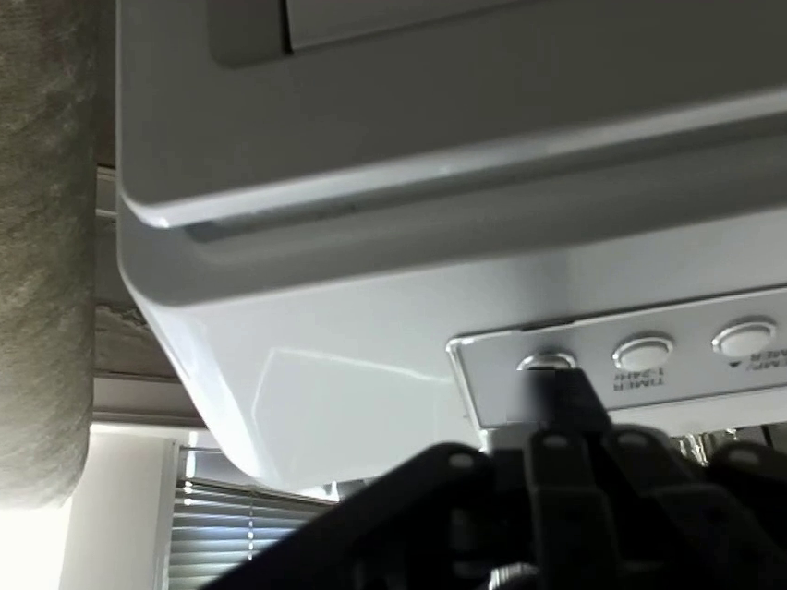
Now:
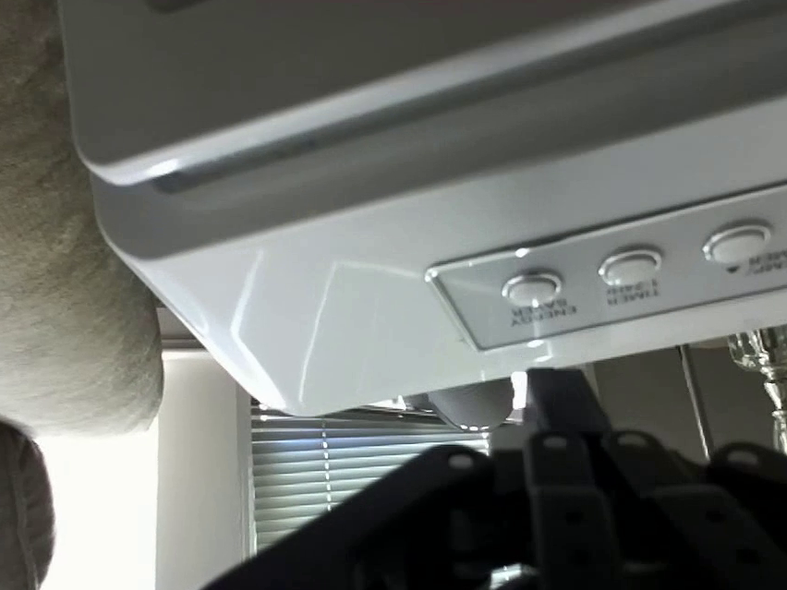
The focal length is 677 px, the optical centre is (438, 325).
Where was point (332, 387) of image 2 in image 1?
[321, 458]
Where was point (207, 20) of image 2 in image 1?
[268, 80]
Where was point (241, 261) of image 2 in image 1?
[263, 316]
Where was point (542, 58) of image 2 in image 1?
[592, 147]
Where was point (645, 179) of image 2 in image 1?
[670, 269]
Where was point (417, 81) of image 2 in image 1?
[475, 156]
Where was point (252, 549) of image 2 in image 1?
out of view
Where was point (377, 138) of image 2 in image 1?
[419, 207]
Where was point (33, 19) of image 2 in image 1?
[41, 71]
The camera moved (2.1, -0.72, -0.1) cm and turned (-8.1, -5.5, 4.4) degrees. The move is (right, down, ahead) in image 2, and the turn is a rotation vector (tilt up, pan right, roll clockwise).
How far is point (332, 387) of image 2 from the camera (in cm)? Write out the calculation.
Same point in image 1: (321, 458)
Lens distortion: small
With the camera's turn undone = (321, 458) rotated by (8.1, 5.5, -4.4) degrees = (395, 366)
Disparity in x = 395 − 332 = 63 px
Pixels from centre = 395 − 438 = -43 px
Depth = (focal length × move right − pixels from centre × move ahead) ÷ disparity = (677 × 2.1 − (-43) × (-0.1)) ÷ 63 = (1421.7 − 4.3) ÷ 63 = 1417.4 ÷ 63 = 22.5 cm
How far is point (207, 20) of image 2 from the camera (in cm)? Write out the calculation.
Same point in image 1: (268, 80)
Lens distortion: small
With the camera's turn undone = (268, 80) rotated by (8.1, 5.5, -4.4) degrees = (305, -16)
Disparity in x = 305 − 207 = 98 px
Pixels from centre = 305 − 438 = -133 px
Depth = (focal length × move right − pixels from centre × move ahead) ÷ disparity = (677 × 2.1 − (-133) × (-0.1)) ÷ 98 = (1421.7 − 13.3) ÷ 98 = 1408.4 ÷ 98 = 14.4 cm
